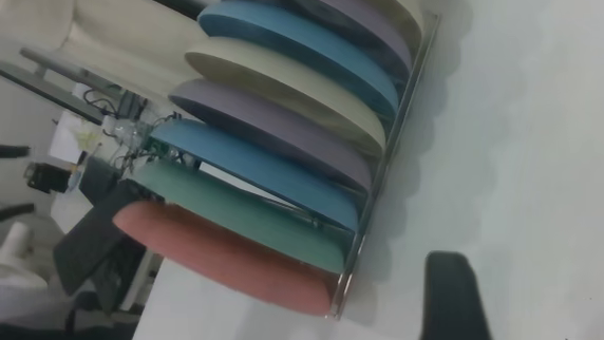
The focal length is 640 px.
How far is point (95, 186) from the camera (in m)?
1.956
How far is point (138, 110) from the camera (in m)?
2.073
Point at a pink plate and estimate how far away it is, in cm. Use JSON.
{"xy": [227, 257], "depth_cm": 49.4}
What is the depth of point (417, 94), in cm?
59.4
